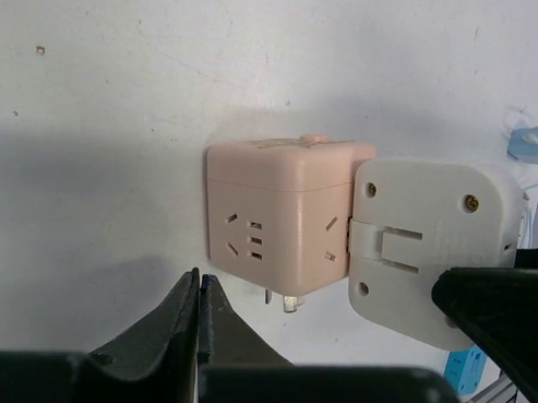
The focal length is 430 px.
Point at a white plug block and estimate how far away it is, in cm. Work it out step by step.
Pixel: (429, 217)
Opposite edges: (423, 340), (442, 161)
Apparent size = √((442 − 423)² + (340 − 161)²) = 180 px
Actual size ≈ 6.5 cm
Depth = focal length × actual size ÷ apparent size = 430 × 6.5 ÷ 180 = 15.5 cm
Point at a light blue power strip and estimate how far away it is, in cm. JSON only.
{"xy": [465, 366], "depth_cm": 42.8}
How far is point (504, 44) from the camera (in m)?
0.377
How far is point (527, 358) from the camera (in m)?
0.121
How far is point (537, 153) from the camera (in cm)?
41.3
